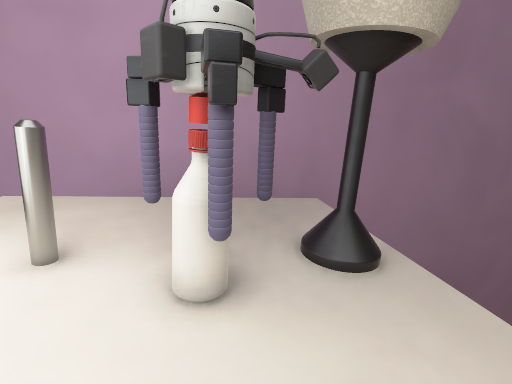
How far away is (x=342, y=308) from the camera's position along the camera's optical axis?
0.870 feet

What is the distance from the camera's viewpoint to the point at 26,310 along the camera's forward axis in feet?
0.766

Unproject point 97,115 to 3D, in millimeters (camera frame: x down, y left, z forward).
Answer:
(-211, 437, 799)

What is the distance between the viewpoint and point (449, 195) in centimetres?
113.9

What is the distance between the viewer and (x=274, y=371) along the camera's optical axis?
0.194 metres

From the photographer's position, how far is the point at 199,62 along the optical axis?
8.25 inches

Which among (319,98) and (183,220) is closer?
(183,220)

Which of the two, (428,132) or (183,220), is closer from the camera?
(183,220)

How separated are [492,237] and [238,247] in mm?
1365

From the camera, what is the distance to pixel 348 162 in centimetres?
34.1

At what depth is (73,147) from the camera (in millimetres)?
807

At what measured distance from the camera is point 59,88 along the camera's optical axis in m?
0.764

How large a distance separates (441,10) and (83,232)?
46.6cm

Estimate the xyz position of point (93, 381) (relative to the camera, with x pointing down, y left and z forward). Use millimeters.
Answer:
(116, 99, 177)

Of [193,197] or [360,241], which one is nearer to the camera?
[193,197]

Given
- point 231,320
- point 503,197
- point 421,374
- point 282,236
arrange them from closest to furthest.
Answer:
1. point 421,374
2. point 231,320
3. point 282,236
4. point 503,197

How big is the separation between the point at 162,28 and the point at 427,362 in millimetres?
298

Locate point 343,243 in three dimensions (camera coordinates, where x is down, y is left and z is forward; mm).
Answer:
(60, -102, 337)

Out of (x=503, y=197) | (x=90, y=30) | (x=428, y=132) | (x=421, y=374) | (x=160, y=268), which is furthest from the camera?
(x=503, y=197)

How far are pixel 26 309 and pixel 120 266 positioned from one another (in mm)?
86

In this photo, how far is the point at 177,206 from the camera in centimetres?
24.0

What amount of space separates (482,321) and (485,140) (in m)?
1.129

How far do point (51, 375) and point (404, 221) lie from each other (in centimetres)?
117.6
